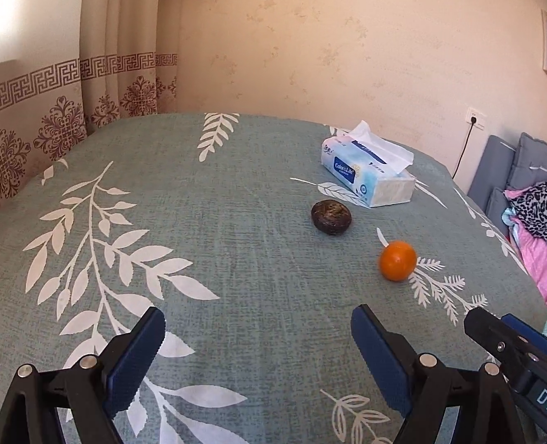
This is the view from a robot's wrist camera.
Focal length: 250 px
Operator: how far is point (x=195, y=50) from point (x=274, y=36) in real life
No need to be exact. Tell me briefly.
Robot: Straight line: 32 centimetres.
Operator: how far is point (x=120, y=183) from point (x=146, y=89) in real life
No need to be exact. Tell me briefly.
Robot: Straight line: 48 centimetres.
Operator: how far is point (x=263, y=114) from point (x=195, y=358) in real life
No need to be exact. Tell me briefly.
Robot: Straight line: 105 centimetres.
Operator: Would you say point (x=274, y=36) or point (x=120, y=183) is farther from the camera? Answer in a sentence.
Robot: The farther one is point (x=274, y=36).
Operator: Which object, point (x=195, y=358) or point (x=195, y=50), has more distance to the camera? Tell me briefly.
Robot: point (x=195, y=50)
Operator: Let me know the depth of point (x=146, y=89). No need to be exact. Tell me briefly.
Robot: Around 59 centimetres.
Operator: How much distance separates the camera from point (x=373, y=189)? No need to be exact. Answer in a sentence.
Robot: It's about 30 centimetres away.
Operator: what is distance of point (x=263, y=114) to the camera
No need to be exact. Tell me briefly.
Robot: 103 centimetres from the camera.
